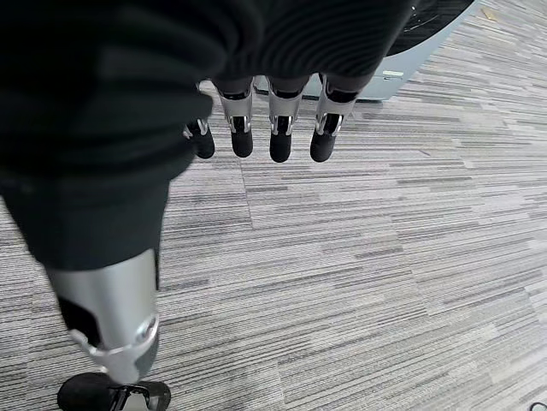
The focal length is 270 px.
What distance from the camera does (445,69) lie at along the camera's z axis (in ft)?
4.033

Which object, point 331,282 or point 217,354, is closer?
point 217,354

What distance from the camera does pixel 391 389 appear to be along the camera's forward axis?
61.6 cm

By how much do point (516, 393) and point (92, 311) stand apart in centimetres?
107.7

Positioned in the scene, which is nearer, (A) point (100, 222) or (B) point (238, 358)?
(A) point (100, 222)

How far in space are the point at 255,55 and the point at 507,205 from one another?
128.6 centimetres

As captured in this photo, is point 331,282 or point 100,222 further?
point 331,282

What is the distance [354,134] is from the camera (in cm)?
90.9

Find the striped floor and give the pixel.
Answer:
(385,275)

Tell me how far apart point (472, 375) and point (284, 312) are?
53.0cm

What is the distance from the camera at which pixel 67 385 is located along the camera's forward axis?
1.528 ft

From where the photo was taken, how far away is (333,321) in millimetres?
641

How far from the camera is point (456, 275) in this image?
79.9cm

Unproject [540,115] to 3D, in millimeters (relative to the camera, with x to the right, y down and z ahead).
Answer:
(1400, -505, 1324)

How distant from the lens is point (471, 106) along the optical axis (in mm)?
1172

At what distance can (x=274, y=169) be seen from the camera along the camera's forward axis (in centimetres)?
76.9

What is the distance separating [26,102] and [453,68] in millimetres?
1673

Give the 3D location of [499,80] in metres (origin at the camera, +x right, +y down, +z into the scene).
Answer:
(1.194, -0.679, 1.334)
